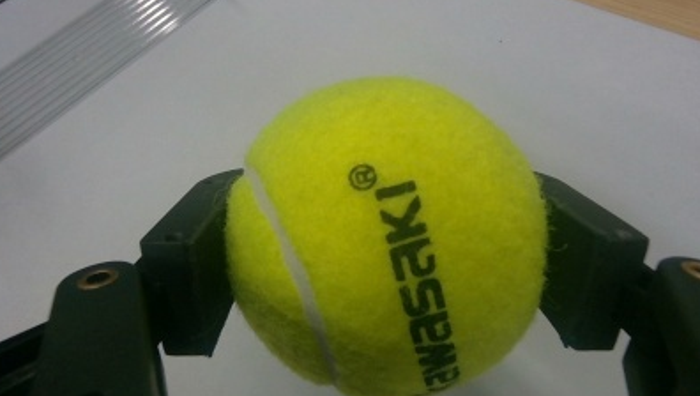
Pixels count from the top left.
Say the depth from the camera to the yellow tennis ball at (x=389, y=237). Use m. 0.049 meters from the camera.
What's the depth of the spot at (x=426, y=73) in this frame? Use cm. Roughly 23.2 centimeters from the viewpoint.
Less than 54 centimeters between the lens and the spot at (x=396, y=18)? yes
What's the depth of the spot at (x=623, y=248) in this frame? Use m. 0.067 meters from the camera.
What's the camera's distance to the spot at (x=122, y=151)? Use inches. 9.7 inches.
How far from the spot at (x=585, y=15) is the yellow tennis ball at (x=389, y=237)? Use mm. About 255 millimeters apart.
